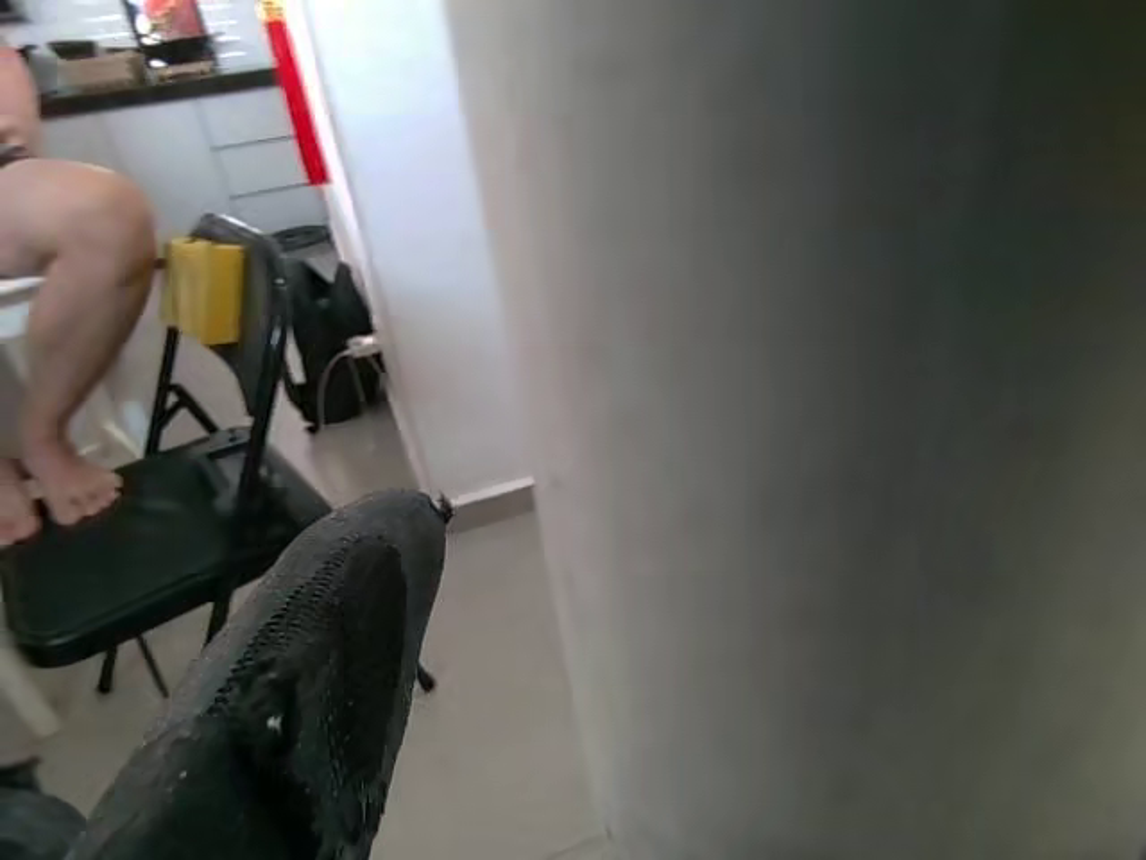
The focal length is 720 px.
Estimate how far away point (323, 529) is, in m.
0.09
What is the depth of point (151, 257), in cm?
98.6
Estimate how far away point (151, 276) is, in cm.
100.6
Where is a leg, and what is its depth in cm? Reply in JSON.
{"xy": [81, 228], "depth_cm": 91.7}
